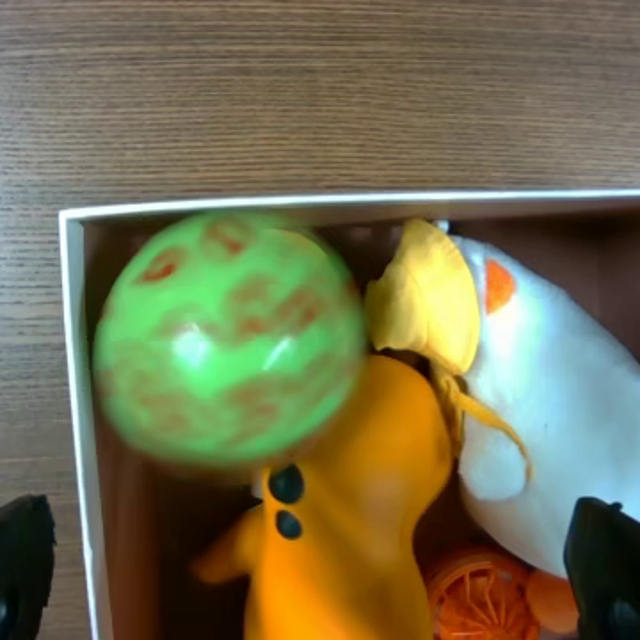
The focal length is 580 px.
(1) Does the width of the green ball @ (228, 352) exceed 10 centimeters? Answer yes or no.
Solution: no
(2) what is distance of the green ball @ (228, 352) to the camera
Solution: roughly 13.6 centimeters
